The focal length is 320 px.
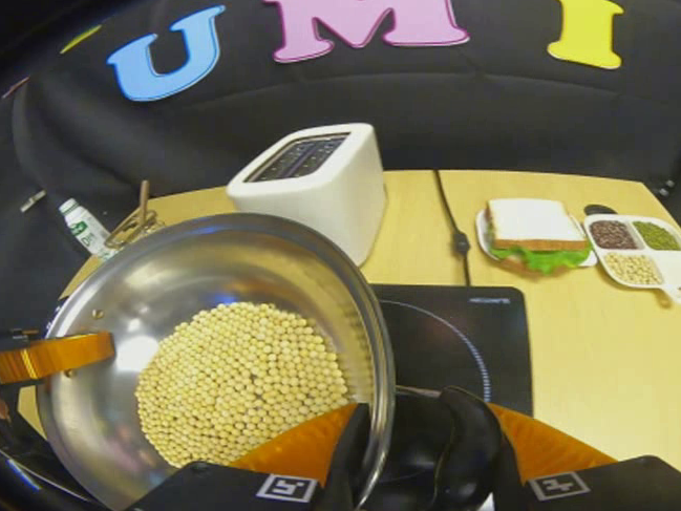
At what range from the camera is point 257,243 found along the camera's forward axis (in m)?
0.210

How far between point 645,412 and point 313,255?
0.308 m

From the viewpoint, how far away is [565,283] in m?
0.263

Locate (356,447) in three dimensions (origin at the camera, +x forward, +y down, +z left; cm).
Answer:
(9.3, 7.5, -0.1)

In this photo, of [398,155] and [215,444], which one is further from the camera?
[398,155]

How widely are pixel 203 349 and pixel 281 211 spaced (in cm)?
15.7

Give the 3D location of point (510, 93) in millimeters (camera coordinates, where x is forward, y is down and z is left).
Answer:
(424, -344, -265)

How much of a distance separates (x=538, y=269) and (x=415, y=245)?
0.145m

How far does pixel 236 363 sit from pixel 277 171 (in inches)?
8.16

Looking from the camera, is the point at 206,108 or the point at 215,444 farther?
the point at 206,108

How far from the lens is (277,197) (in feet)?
0.933

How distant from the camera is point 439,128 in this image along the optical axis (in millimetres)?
531

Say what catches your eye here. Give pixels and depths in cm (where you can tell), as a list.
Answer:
- black induction cooktop (479, 328): 22.9 cm
- pot (185, 276): 23.6 cm
- cable (461, 241)
- white toaster (318, 177): 27.0 cm
- sandwich plate (536, 235)

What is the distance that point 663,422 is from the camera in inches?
4.59

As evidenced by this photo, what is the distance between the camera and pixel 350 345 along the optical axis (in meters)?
0.176

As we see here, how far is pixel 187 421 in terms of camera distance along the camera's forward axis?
0.170 meters

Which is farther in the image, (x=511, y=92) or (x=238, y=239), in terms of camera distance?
(x=511, y=92)

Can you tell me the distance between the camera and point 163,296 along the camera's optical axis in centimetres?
23.3
